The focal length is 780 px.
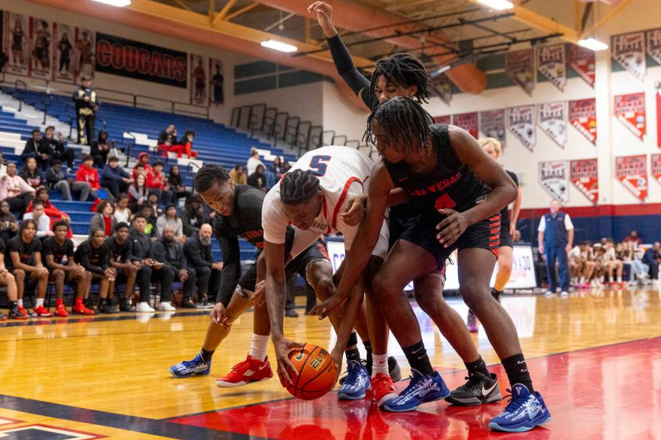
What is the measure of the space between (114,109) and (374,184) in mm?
20576

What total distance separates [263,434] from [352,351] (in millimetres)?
1258

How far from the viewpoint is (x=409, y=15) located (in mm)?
23536

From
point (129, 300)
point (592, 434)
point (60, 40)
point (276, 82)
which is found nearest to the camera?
point (592, 434)

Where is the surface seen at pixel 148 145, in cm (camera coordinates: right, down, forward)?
(-483, -198, 2054)

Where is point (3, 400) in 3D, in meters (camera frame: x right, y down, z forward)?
(-1.63, 0.90, 3.87)

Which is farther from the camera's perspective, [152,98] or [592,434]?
[152,98]

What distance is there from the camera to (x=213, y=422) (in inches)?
132

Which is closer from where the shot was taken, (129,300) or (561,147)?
(129,300)

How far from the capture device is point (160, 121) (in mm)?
23474

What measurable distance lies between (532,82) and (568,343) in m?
19.0

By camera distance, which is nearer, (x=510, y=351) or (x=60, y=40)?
(x=510, y=351)

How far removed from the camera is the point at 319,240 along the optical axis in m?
4.91

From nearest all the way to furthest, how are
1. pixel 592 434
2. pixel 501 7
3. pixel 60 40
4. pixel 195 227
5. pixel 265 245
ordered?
pixel 592 434 < pixel 265 245 < pixel 195 227 < pixel 501 7 < pixel 60 40

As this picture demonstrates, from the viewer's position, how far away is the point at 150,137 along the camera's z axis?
71.6ft

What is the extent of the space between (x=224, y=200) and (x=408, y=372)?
163cm

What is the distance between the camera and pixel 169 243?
11.9 meters

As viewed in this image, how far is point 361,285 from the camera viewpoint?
3707 millimetres

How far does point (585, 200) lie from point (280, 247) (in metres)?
21.2

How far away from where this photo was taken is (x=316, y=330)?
7.91 m

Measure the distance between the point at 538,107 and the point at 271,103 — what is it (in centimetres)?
914

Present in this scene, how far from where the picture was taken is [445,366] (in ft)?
16.6

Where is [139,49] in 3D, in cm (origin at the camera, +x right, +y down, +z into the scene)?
(-616, -548, 2498)
